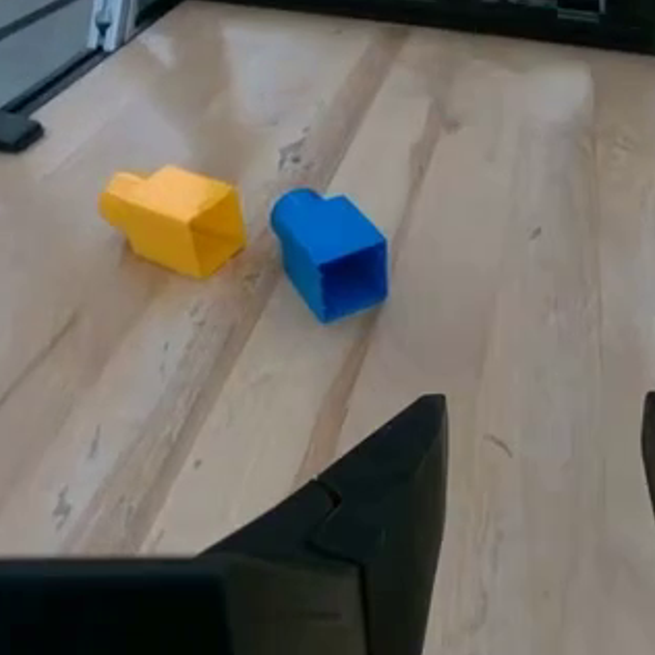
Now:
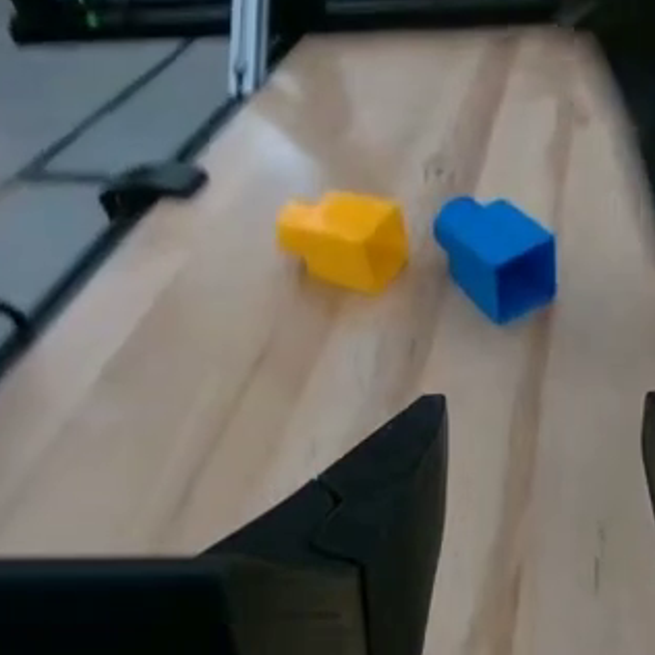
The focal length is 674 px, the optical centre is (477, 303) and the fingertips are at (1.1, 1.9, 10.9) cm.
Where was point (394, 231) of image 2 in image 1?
[229, 215]
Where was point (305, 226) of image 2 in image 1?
[130, 199]
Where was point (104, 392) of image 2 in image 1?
out of view
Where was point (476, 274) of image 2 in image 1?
[305, 269]
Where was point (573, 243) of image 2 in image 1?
[415, 248]
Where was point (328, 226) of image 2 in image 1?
[153, 202]
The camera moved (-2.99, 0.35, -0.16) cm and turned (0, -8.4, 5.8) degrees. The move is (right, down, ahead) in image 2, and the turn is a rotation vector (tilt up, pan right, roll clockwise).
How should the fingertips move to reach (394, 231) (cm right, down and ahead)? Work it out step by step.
Match in image 1: (229, 215)
Lens distortion: small
Without the rotation = (229, 215) rotated by (0, 8.4, -5.8) degrees = (329, 238)
Shift in x = 329 - 394 = -65 px
Pixels from centre = 329 - 477 = -148 px
Depth = (focal length * move right - pixels from centre * move ahead) / shift = (674 * (-2.99) - (-148) * (-0.16)) / (-65) = (-2015.26 - 23.68) / (-65) = -2038.94 / (-65) = 31.4 cm
Right of the camera = (x - centre x) * depth / focal length = (394 - 477) * 31.4 / 674 = -3.9 cm
Down from the camera = (y - centre y) * depth / focal length = (231 - 303) * 31.4 / 674 = -3.4 cm
Offset = (right, down, depth) - fingertips = (-3.9, -3.4, 31.4) - (1.1, 1.9, 10.9) = (-5.0, -5.3, 20.5) cm
If I closed now, would that point be between the fingertips? no
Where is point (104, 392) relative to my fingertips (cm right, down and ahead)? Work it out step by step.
Match in image 1: out of view, so can't triangulate
Estimated depth ~ 27.6 cm
Right of the camera = (x - centre x) * depth / focal length = (104 - 477) * 27.6 / 674 = -15.3 cm
Down from the camera = (y - centre y) * depth / focal length = (392 - 303) * 27.6 / 674 = 3.6 cm
Offset = (right, down, depth) - fingertips = (-15.3, 3.6, 27.6) - (1.1, 1.9, 10.9) = (-16.4, 1.7, 16.7) cm
If I closed now, would that point be between the fingertips? no
